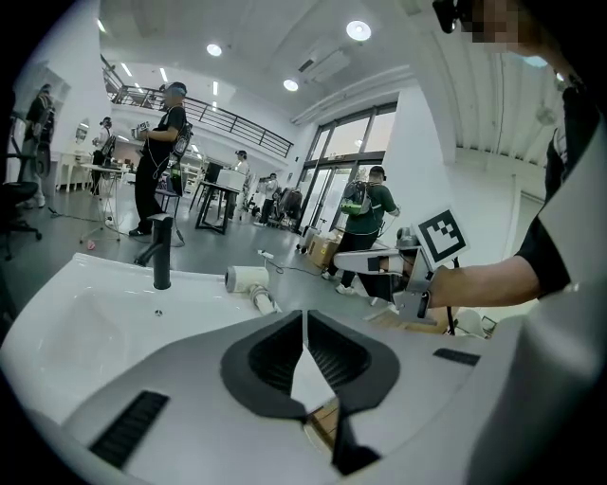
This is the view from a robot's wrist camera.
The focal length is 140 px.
### The point at x=192, y=182 is further than the point at x=255, y=260 by how much? (in feet)
8.5 feet

### Is the point at x=203, y=165 or the point at x=391, y=178 the nearer one?
the point at x=391, y=178

### Which is closer to where the photo was taken from, the point at x=306, y=138 or the point at x=373, y=149?
the point at x=373, y=149

### How far does the camera sit from the point at x=351, y=147? (in feet)
11.5 feet

### Work out how far the point at x=391, y=178 is from the point at x=192, y=182. (in feet)
20.4 feet

### In the actual world, the point at x=203, y=165 is how far from the point at x=306, y=138? (in feet)
13.4 feet

